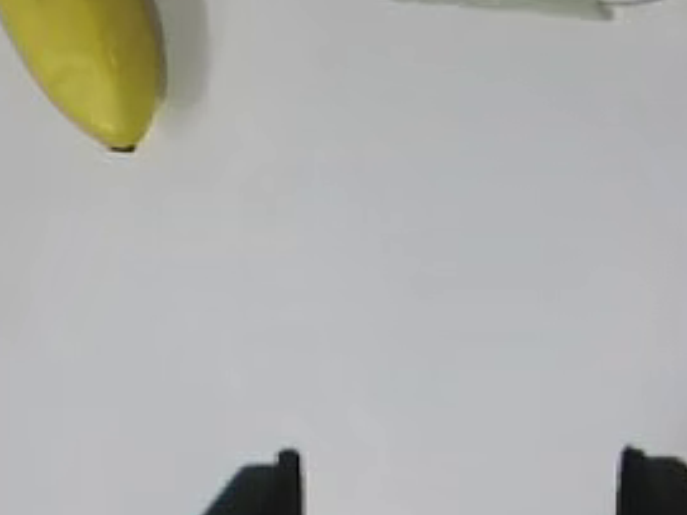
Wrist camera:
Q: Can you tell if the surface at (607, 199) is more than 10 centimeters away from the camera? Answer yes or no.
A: yes
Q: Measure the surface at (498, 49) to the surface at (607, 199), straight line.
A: About 4.4 centimeters apart.
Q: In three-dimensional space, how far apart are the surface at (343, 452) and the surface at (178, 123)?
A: Around 9.6 centimeters.
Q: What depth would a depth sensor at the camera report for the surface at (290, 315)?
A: It's about 32.1 centimeters away.
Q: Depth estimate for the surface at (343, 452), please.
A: It's roughly 31.6 centimeters from the lens.
